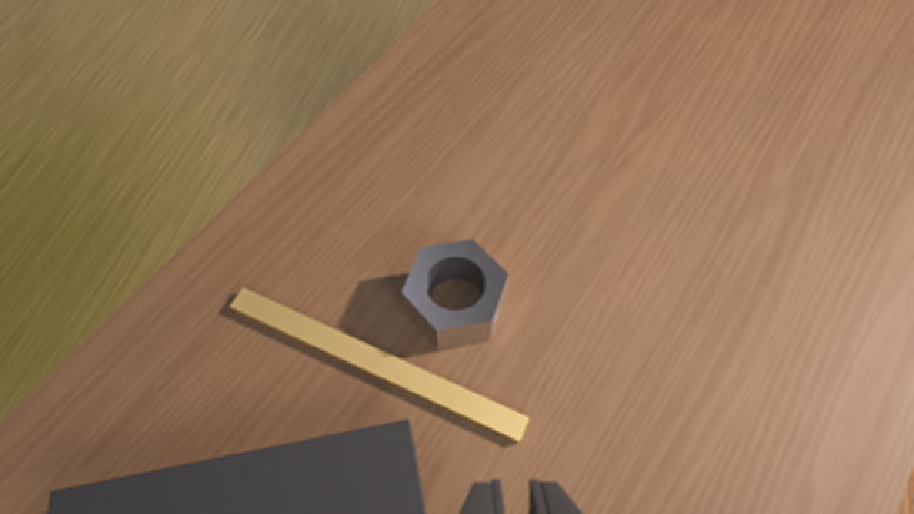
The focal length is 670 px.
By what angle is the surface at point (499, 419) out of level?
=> 0 deg.
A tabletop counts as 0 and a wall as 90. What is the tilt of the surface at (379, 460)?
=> 0 deg.
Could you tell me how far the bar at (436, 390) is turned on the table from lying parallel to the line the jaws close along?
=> 26 deg.
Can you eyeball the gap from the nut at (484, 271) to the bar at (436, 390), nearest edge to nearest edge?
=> 12 millimeters.
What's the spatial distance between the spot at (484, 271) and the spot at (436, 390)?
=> 52 millimeters.
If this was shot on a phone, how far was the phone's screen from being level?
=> 29 deg.
